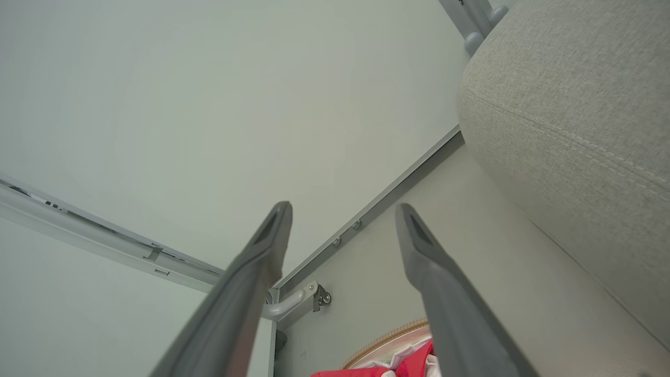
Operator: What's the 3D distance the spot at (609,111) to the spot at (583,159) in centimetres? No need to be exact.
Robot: 4 cm
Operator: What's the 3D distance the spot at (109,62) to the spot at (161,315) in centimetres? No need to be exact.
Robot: 58 cm
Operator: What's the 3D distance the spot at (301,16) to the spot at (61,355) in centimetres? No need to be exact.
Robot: 80 cm
